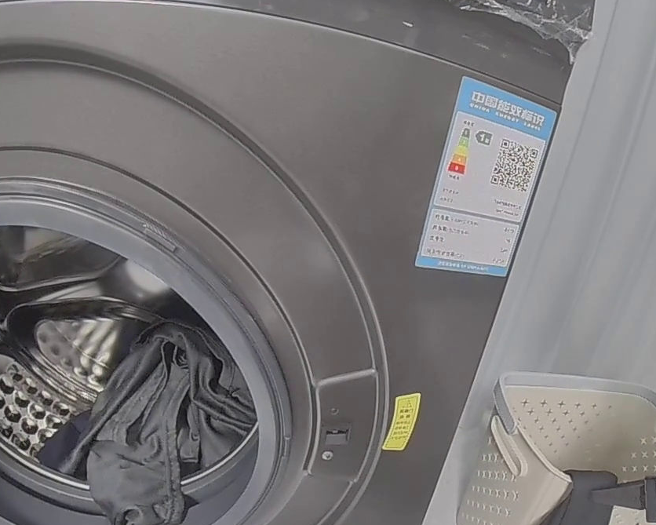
- What's the depth of the drum at (98, 377) in this frame? Answer in mm.
- About 574 millimetres.
- What's the depth of point (95, 524) in this frame? Answer in mm.
- About 327 millimetres.
- What's the depth of point (296, 368) in this frame? Answer in mm.
- About 263 millimetres.
- What's the depth of point (180, 16) in this frame? Answer in mm.
- About 179 millimetres.
- What's the depth of point (269, 496) in this frame? Answer in mm.
- About 295 millimetres.
- What's the depth of point (559, 325) in this frame? Answer in mm.
- About 915 millimetres.
- Estimate the depth separation of point (78, 337) relative to point (406, 34). Answer in mm.
- About 363 millimetres.
